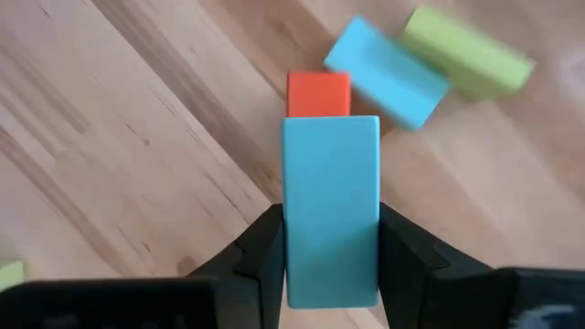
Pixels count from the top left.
the light blue block grip opening	1.2 inches
farther of the green bar located at (468,52) and the light blue block	the green bar
nearer to lens (the blue bar located at (387,84) / the red cube)	the red cube
